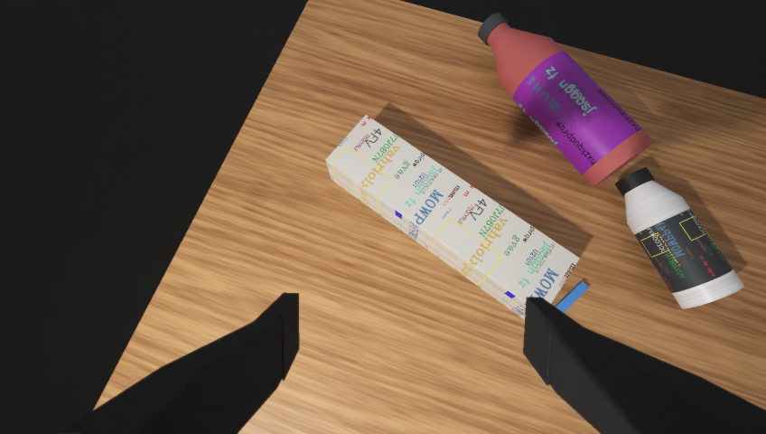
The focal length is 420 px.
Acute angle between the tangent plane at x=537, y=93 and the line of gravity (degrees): 32
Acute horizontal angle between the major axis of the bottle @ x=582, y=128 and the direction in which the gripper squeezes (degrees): 55
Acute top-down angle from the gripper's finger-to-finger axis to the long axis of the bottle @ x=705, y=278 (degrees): 66
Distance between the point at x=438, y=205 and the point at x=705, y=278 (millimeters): 226
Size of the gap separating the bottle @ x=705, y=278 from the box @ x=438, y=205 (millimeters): 73
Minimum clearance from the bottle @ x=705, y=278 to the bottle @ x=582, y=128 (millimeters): 9
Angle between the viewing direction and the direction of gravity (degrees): 19
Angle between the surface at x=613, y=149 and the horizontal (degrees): 32
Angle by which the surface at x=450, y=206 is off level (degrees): 0
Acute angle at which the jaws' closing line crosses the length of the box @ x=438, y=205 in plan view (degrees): 37
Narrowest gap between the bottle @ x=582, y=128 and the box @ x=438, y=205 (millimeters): 79
